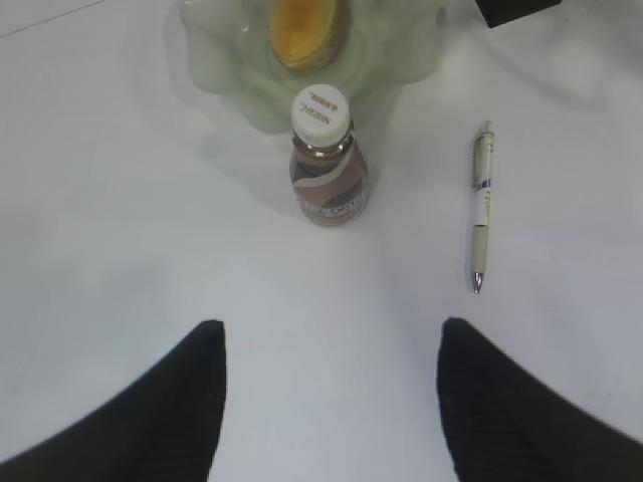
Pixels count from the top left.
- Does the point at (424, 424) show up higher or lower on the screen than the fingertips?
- The point at (424, 424) is lower in the shot.
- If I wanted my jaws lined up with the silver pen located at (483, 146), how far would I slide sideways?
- 133 mm right.
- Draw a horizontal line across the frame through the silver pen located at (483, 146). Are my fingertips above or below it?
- The fingertips appear below the silver pen located at (483, 146) in the frame.
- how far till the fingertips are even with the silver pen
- 317 mm ahead.
